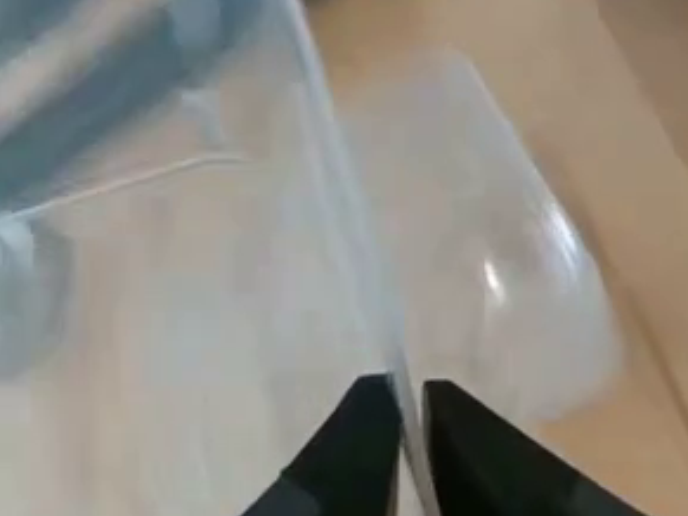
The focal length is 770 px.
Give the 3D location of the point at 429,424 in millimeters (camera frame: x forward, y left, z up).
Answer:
(95, -11, -21)

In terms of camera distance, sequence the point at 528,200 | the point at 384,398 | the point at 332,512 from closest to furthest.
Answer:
1. the point at 332,512
2. the point at 384,398
3. the point at 528,200

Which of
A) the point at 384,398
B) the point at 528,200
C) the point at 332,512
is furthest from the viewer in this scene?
the point at 528,200

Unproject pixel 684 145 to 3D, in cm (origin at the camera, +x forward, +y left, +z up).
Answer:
(35.7, -15.8, 5.2)

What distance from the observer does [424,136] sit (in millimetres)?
444

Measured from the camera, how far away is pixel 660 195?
353 millimetres

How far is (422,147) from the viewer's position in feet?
1.450

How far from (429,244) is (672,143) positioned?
129 mm

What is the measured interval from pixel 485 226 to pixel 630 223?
7.3 centimetres

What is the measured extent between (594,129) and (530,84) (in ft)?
0.164

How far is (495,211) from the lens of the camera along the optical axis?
39.8 cm

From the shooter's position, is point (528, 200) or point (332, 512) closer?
point (332, 512)

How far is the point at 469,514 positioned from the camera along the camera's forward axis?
0.256 feet

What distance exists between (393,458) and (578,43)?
380mm

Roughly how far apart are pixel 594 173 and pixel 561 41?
0.088m

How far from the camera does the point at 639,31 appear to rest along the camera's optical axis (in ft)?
1.295

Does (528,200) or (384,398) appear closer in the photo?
(384,398)

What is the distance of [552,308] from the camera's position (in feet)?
1.178

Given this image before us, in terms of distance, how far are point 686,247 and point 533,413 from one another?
3.92 inches

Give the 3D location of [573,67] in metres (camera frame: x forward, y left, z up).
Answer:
(0.408, -0.121, 0.100)

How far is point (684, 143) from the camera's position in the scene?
1.174ft

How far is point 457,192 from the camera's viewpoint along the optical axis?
1.363ft
